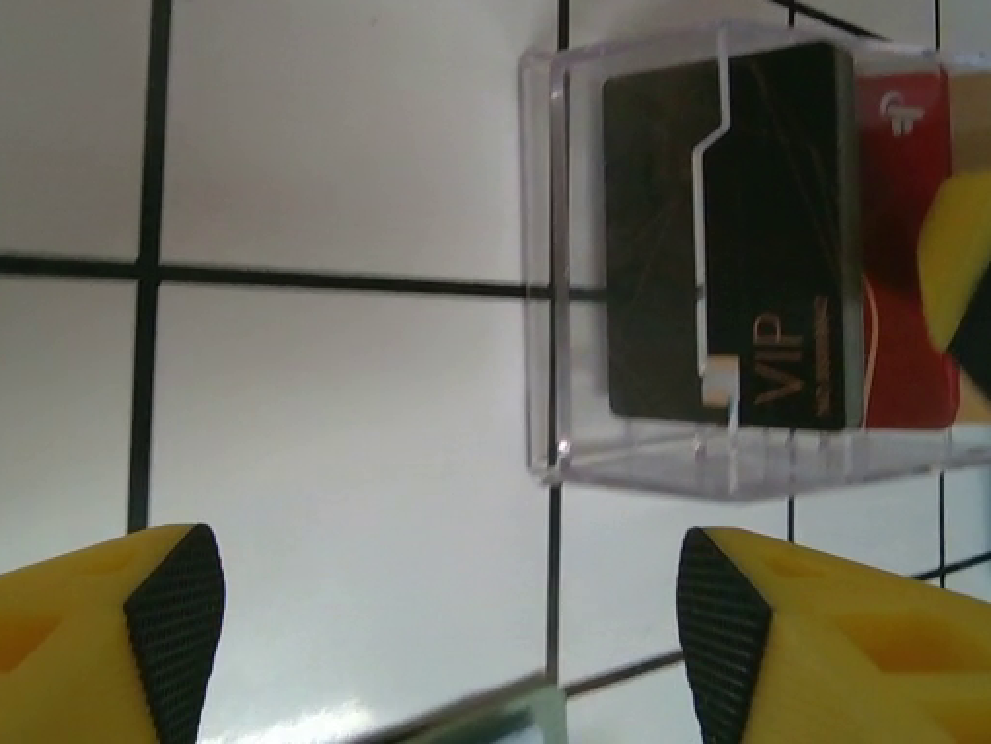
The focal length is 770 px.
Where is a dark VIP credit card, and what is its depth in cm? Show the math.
Location: (777, 281)
Opposite edges: (605, 241), (858, 235)
Span in pixels = sqrt((858 - 605)^2 + (241 - 235)^2) = 253 px
Real span ≈ 5.9 cm
Depth = focal length * real span / span in pixels = 770 * 5.9 / 253 = 18.0 cm
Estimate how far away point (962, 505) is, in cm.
30.7
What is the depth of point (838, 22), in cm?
26.9
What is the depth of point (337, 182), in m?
0.16
